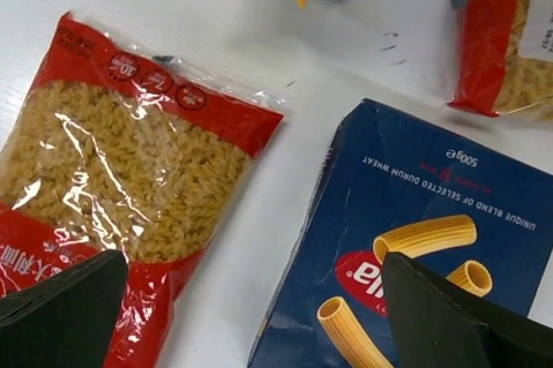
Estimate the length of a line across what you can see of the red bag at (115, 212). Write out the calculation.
True size ≈ 15.5 cm
Edge pixels: (1, 154), (200, 256)
Size in the image = √((200 − 1)² + (256 − 154)²) = 224 px
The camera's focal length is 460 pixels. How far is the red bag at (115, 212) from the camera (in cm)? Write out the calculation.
Distance = focal length × true size / size in the image = 460 × 15.5 / 224 = 31.8 cm
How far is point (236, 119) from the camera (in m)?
0.319
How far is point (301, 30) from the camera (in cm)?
34.8
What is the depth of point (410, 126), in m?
0.271
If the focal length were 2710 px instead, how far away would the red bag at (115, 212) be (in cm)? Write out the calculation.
Distance = focal length × true size / size in the image = 2710 × 15.5 / 224 = 187.5 cm
